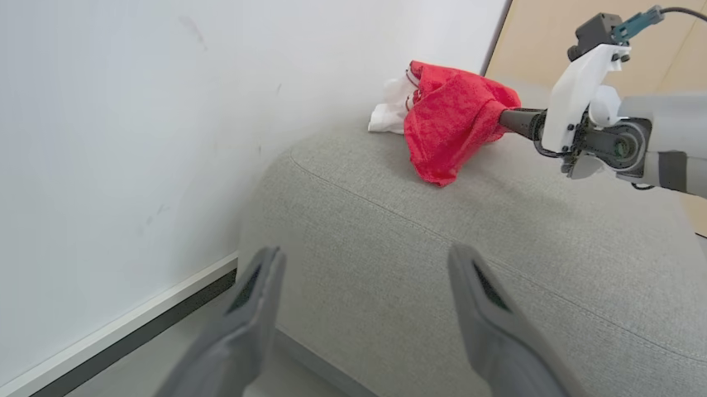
**Can you tell how far the seat is from the camera? (in mm) Answer in a sentence.**
That's 381 mm.

**Can I get the width of the red garment? (in mm) Answer in a sentence.**
My estimate is 110 mm.

**From the camera, how far is the red garment? (in mm) Tell me briefly.**
Somewhere near 442 mm.

**how far apart the red garment and the seat
(in mm) Tell me briefly.**
211 mm or so.

